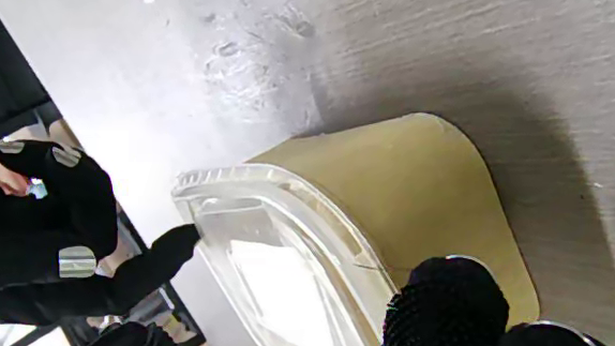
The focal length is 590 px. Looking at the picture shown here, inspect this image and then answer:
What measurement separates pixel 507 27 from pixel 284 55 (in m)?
0.118

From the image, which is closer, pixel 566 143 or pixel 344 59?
pixel 566 143

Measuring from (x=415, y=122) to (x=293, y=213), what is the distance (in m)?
0.051

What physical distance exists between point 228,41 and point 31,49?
0.502 metres

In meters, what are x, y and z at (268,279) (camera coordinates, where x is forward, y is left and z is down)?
(0.245, 0.017, 0.045)

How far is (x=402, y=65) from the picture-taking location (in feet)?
0.666

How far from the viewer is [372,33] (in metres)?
0.208

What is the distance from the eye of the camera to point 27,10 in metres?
0.619

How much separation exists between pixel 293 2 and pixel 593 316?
15.7 cm

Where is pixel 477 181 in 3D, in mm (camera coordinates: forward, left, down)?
(189, -55, 3)

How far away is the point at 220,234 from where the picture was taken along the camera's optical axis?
27.1 cm

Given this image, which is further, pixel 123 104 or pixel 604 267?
pixel 123 104

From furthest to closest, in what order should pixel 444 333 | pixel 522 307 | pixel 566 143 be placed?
pixel 522 307 > pixel 566 143 > pixel 444 333

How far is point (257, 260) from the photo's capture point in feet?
0.808

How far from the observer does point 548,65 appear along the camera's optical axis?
155 millimetres

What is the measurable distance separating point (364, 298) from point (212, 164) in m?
0.249

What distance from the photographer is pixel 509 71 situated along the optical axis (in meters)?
0.167

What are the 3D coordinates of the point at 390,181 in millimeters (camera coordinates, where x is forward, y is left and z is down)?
(178, -25, 3)

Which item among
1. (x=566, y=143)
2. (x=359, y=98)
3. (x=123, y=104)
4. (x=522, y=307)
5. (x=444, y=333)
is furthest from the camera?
(x=123, y=104)

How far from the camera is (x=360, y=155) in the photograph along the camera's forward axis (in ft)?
0.615

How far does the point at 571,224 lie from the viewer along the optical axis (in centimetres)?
17.4

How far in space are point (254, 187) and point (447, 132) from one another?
0.220 feet

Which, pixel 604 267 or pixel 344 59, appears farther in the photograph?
pixel 344 59
